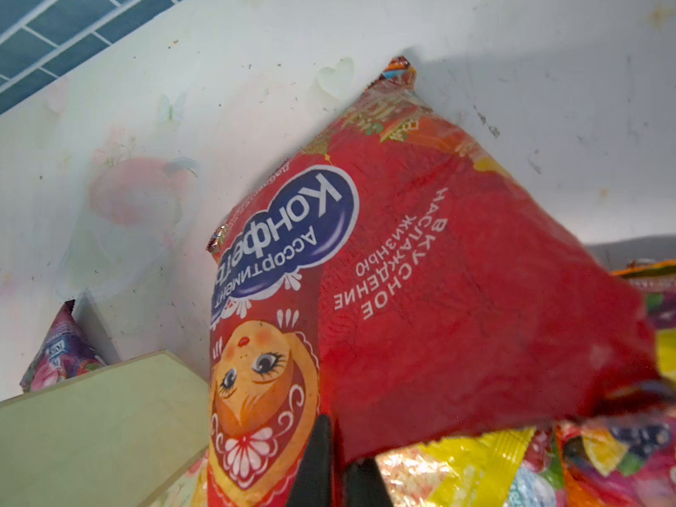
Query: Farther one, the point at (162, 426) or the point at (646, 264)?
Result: point at (162, 426)
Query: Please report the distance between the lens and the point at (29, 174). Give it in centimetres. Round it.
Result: 41
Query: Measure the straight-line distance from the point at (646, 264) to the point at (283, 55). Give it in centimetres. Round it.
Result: 31
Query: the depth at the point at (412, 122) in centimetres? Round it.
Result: 16
